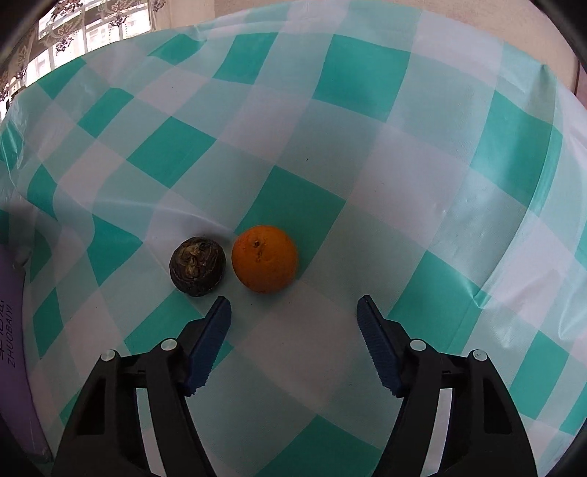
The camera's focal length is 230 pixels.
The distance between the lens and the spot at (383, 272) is 127 millimetres.
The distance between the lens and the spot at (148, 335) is 114 millimetres.
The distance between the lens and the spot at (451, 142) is 99 millimetres.
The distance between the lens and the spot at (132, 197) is 138 millimetres.
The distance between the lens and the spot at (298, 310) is 128 millimetres.
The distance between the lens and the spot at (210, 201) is 152 millimetres.
